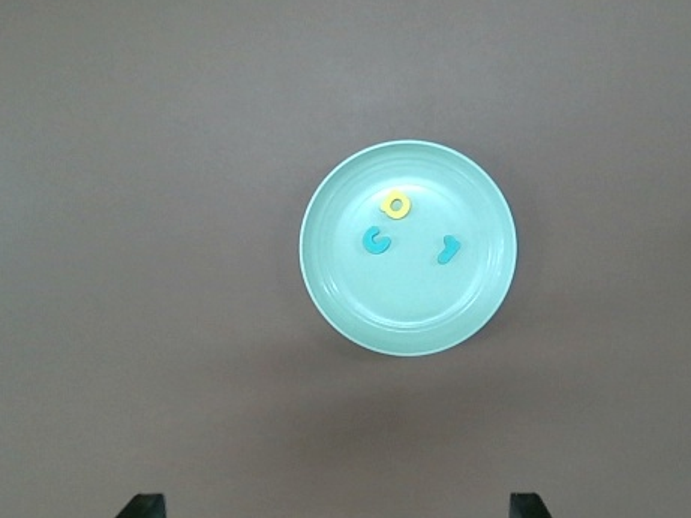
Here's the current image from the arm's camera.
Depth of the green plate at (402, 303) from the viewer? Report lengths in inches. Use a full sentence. Seen from the camera, the green plate at (402, 303) lies at a depth of 21.7 in.
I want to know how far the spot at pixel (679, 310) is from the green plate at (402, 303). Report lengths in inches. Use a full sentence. Between the spot at pixel (679, 310) and the green plate at (402, 303), the distance is 10.6 in.
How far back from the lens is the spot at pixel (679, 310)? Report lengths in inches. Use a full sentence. In this image, the depth of the spot at pixel (679, 310) is roughly 21.3 in.
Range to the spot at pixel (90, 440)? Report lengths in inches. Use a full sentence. From where the picture was taken, the spot at pixel (90, 440) is about 23.4 in away.
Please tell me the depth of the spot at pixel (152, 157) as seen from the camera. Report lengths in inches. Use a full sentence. The z-distance from the camera to the spot at pixel (152, 157) is 22.0 in.
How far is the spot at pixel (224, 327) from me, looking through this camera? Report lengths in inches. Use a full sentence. The depth of the spot at pixel (224, 327) is 22.5 in.
